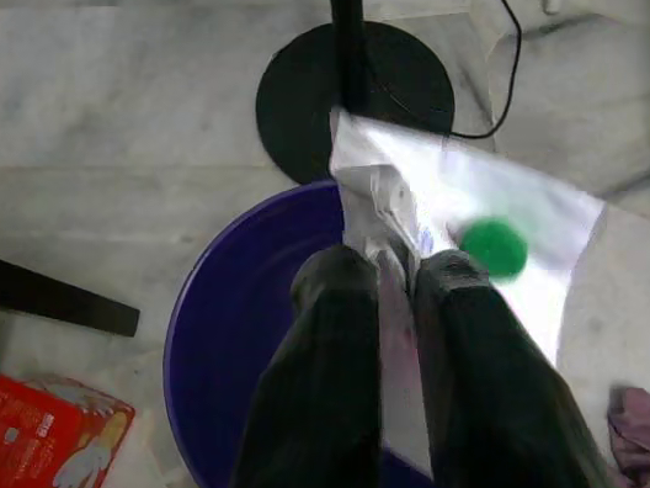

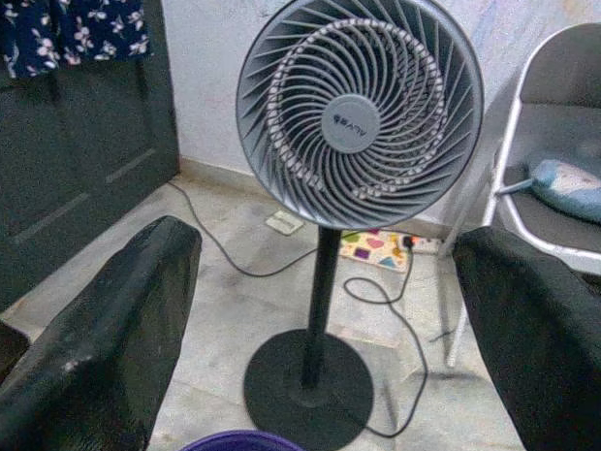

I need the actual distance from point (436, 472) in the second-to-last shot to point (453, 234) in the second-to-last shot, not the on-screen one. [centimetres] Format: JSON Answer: {"estimate_cm": 7}
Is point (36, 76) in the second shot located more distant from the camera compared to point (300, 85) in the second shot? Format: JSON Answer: {"estimate": true}
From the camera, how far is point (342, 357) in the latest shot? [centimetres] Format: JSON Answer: {"estimate_cm": 90}
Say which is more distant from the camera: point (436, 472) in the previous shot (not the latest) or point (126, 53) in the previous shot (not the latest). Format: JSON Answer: {"estimate": "point (126, 53) in the previous shot (not the latest)"}
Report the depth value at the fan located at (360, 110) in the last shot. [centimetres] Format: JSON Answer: {"estimate_cm": 40}
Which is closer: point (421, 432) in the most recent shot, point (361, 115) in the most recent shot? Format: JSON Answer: {"estimate": "point (361, 115) in the most recent shot"}
